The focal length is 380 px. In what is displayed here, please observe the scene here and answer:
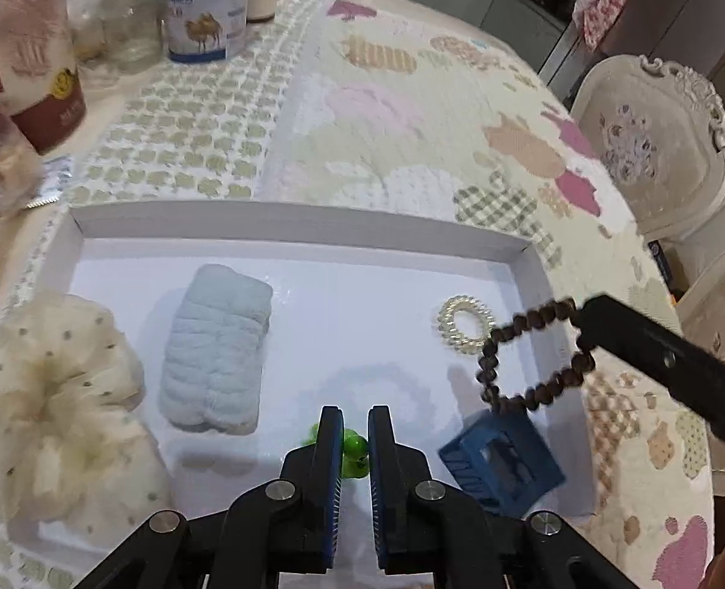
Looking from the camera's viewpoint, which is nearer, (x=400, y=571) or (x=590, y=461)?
(x=400, y=571)

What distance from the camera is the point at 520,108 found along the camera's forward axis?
0.473m

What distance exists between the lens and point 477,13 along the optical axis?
2407 mm

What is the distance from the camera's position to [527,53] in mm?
1978

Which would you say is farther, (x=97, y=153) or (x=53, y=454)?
(x=97, y=153)

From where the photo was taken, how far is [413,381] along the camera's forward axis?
0.220 metres

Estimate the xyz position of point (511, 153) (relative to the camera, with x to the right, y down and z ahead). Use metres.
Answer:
(0.172, -0.166, 0.390)

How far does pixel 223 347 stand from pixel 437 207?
0.701 feet

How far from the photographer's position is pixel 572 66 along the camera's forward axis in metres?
1.534

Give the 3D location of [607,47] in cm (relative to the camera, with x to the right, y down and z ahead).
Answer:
(121.5, -126.2, 126.2)

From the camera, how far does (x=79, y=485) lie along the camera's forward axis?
0.390ft

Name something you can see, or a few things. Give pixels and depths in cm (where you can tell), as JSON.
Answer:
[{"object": "limp brown bead bracelet", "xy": [531, 358]}, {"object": "white tray", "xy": [297, 215], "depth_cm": 23.2}, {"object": "light green bracelet", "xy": [354, 449]}]

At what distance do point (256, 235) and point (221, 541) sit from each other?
20.6 cm

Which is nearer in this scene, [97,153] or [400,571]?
[400,571]

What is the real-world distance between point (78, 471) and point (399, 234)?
0.784 ft

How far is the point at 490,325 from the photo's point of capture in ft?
0.821

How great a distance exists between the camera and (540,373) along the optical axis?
246 mm

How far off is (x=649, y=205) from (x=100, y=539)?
968 mm
